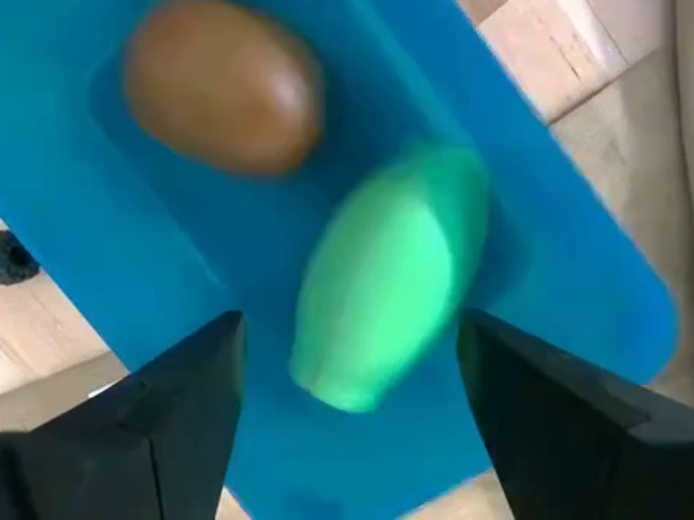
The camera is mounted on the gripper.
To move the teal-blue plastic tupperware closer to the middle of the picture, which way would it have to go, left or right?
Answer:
right
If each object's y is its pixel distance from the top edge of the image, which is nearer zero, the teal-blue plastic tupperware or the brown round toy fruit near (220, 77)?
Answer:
the brown round toy fruit
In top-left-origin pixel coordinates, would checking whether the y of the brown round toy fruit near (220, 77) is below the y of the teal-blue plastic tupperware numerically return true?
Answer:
yes
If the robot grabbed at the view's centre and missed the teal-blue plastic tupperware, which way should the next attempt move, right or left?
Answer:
left
